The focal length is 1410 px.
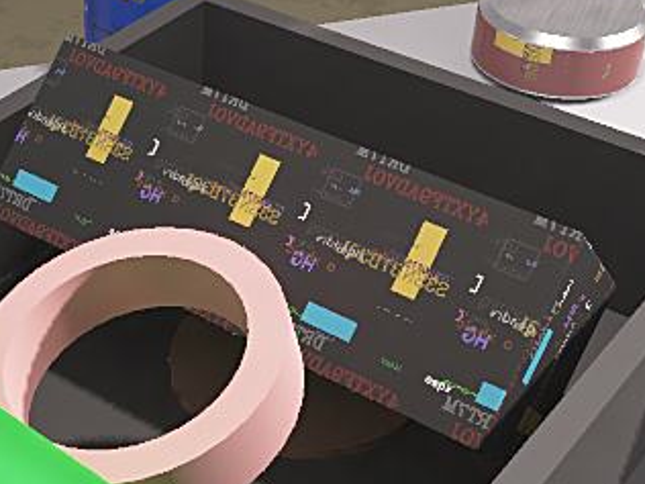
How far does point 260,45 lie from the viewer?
62.2 centimetres

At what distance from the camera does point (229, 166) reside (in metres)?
0.49

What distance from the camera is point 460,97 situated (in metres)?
0.58

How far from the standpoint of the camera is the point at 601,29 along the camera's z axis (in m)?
0.72

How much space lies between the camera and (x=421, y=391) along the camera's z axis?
1.458 ft
